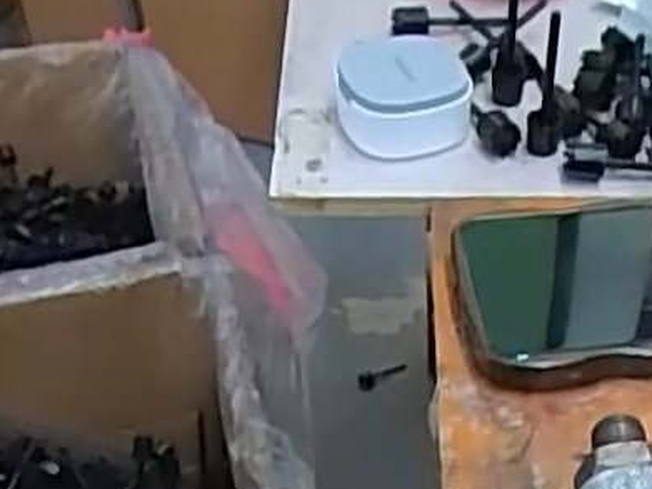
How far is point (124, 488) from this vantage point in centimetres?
89.2

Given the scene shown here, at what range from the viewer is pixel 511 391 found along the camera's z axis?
0.364 m

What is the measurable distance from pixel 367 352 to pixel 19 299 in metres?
0.601

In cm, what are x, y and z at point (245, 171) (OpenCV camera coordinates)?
(-7.3, -6.8, 107.8)

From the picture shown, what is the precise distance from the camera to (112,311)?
831 mm

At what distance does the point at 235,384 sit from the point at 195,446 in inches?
7.26

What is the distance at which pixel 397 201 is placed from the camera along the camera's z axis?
45.6cm

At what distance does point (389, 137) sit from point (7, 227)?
23.79 inches

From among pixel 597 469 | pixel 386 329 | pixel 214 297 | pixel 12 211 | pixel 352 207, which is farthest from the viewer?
pixel 386 329

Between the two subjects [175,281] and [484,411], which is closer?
[484,411]

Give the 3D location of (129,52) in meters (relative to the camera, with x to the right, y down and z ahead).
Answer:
(-0.172, -0.170, 1.047)

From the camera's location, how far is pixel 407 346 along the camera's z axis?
135.7cm

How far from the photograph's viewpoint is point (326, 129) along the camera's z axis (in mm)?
485

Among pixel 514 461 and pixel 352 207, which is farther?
pixel 352 207

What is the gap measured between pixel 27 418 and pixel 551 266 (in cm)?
53.0

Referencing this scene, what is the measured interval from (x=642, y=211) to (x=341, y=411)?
3.066ft

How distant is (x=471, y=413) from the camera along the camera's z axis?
1.192 feet

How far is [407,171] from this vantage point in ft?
1.537

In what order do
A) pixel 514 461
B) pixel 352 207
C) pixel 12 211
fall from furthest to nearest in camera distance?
1. pixel 12 211
2. pixel 352 207
3. pixel 514 461

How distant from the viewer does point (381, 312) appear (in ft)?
4.603

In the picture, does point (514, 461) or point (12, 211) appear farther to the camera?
point (12, 211)

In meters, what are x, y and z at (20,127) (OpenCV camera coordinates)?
(-0.281, -0.108, 1.106)

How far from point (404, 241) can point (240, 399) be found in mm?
614
